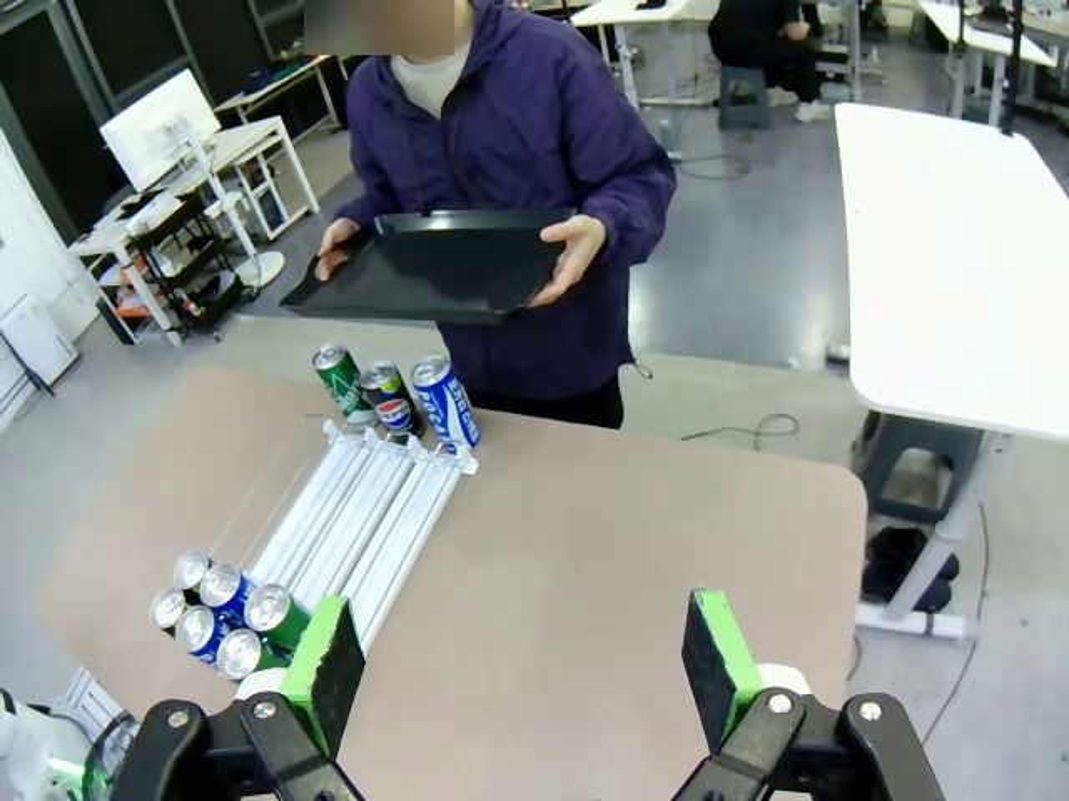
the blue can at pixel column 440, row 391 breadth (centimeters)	5.3
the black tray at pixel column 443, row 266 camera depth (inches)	28.5
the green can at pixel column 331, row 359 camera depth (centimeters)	76.6
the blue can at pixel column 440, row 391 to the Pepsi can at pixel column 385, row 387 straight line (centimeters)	8.3
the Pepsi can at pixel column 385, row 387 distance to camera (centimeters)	73.8
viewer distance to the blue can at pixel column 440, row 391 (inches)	27.7
